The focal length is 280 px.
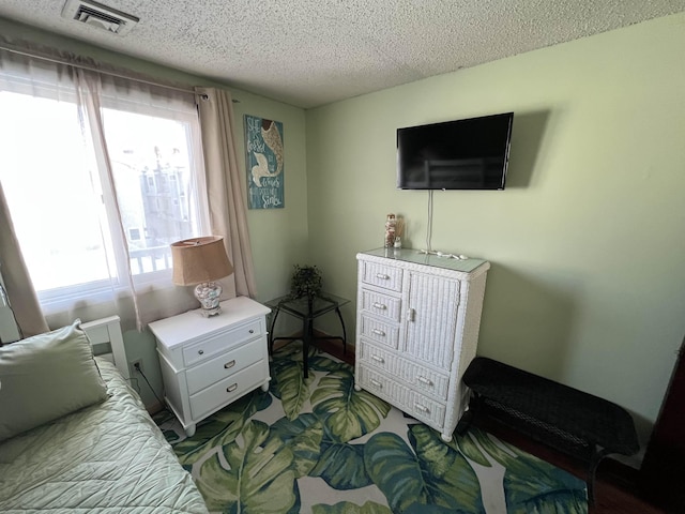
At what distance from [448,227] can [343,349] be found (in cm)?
157

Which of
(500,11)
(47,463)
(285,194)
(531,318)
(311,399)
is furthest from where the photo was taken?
(285,194)

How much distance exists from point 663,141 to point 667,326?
2.94 feet

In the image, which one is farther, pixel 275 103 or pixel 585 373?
pixel 275 103

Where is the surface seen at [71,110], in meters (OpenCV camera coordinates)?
(-1.47, -0.79, 1.51)

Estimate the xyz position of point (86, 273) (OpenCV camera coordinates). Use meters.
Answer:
(-1.50, 0.10, 1.64)

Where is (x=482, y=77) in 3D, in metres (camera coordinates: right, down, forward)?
(0.87, -1.12, 1.74)

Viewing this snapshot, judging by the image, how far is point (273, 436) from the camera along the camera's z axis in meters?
1.81

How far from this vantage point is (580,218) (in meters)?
1.54

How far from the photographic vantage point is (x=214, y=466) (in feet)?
5.27

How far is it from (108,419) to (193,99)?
193cm

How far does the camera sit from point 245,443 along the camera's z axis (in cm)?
175

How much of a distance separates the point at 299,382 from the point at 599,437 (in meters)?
1.87

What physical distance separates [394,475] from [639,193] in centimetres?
194

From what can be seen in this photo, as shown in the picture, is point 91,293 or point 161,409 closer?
point 91,293

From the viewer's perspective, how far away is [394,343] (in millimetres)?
1944

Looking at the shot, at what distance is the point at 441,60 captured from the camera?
5.52 feet

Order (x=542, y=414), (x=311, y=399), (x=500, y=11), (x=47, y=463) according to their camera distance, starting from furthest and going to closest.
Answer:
(x=311, y=399)
(x=542, y=414)
(x=500, y=11)
(x=47, y=463)

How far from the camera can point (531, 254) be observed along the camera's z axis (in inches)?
67.5

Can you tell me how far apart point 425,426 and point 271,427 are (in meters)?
1.04

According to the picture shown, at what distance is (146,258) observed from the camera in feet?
6.11

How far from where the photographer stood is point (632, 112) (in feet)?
4.43

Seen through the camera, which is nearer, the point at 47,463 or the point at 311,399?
the point at 47,463
